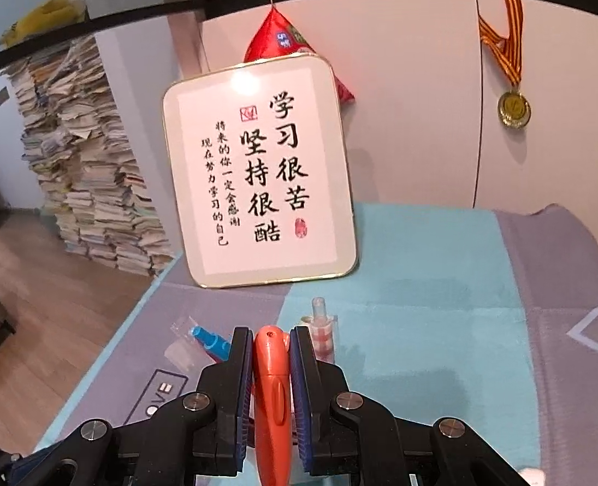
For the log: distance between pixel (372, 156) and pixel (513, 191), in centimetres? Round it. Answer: Roughly 29 centimetres.
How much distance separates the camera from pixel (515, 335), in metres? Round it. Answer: Roughly 0.26 metres.
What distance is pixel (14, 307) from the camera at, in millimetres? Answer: Roughly 1203 millimetres.
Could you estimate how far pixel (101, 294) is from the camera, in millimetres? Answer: Roughly 1210 millimetres.
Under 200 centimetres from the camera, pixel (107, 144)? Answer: Yes.
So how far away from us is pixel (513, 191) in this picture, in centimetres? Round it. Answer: Roughly 55 centimetres.
